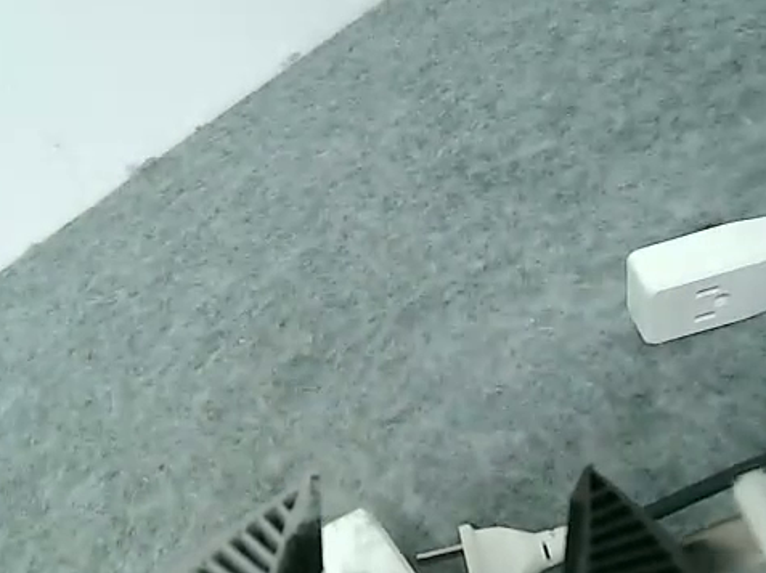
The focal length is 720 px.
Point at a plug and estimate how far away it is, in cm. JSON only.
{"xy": [718, 276], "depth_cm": 22.7}
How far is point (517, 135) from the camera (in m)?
0.341
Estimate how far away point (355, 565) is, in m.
0.205
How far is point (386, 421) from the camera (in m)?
0.267
